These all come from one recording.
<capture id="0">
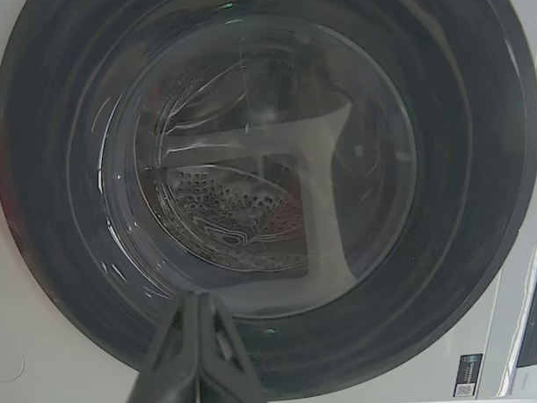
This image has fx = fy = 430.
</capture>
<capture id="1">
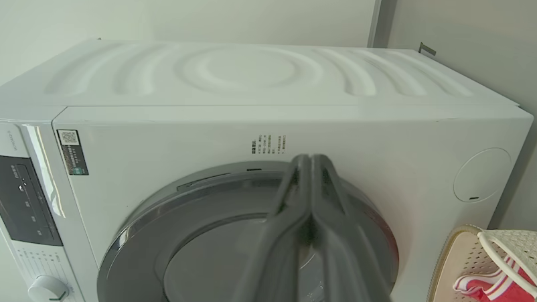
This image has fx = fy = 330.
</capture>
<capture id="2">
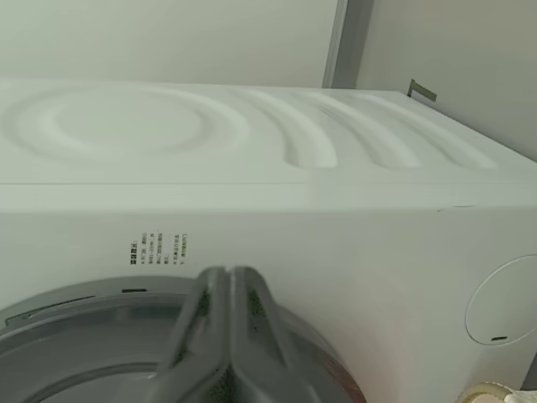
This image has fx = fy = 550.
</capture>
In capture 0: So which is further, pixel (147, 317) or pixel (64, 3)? pixel (147, 317)
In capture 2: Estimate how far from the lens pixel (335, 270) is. 0.475 m
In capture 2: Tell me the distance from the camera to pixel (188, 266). 0.447 m
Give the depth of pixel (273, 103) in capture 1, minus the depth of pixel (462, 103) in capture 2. -0.338 m
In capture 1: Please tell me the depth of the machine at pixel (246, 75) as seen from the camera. 0.590 m
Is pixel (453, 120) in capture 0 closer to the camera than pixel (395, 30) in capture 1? yes
